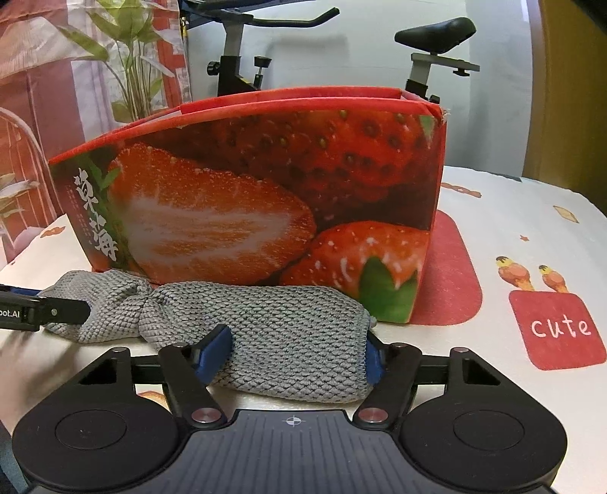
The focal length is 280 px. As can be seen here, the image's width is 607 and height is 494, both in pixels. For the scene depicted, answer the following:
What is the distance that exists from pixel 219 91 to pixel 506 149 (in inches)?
34.89

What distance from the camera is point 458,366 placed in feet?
0.24

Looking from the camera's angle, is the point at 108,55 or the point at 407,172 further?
the point at 108,55

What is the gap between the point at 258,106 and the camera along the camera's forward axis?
113 mm

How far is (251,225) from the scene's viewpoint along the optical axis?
0.505 feet

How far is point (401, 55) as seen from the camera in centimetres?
77.2

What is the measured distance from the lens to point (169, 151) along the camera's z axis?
0.14 metres

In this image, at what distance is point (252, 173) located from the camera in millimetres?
134

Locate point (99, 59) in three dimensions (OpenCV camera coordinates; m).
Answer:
(-0.419, -0.454, 0.386)

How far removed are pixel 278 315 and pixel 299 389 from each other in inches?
1.80

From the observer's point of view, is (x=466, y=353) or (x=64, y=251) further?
(x=64, y=251)

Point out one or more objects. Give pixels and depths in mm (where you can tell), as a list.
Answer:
- open-topped box (265,189): 138 mm
- exercise bike (433,34)
- towel (288,334): 142 mm

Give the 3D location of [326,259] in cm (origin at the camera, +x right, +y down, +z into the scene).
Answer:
(2.0, -0.3, 15.3)

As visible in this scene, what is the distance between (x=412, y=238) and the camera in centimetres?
13.0

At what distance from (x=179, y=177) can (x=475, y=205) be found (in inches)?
12.74

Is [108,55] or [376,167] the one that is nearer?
[376,167]

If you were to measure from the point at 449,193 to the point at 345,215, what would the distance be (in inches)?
10.63

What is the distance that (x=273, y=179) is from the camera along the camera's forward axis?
133mm
